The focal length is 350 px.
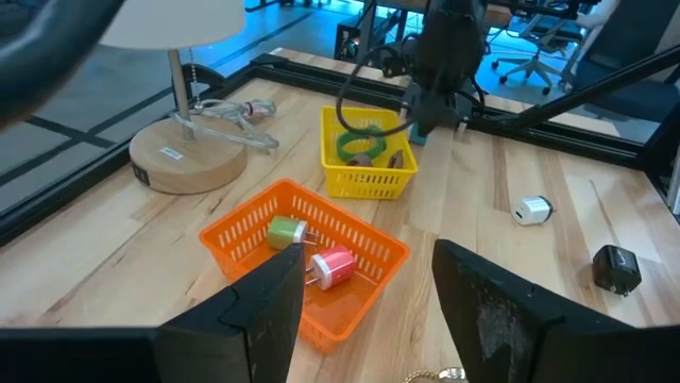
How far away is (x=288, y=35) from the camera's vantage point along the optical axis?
3410 millimetres

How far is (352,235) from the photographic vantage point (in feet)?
1.11

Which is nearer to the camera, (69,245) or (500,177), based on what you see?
(69,245)

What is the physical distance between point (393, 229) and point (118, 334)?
1.254ft

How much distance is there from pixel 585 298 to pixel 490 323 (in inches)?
14.54

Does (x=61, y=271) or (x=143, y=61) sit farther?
(x=143, y=61)

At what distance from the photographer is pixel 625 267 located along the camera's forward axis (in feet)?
1.15

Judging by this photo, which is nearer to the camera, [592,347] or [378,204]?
[592,347]

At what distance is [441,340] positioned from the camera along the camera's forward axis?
0.998ft

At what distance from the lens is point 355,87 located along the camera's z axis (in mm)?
674

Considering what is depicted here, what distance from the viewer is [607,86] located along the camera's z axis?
50.9cm

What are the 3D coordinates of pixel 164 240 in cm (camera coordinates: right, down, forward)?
(-18.5, 4.8, 35.5)

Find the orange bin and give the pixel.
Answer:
(308, 261)

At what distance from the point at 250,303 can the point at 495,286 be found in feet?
0.17

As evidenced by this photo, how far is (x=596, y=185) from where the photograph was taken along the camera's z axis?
0.53 metres

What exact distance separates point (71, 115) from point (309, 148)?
2338 mm

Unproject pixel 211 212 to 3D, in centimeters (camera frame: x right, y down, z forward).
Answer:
(-15.0, 2.0, 39.4)

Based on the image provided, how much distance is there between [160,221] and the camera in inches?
14.73
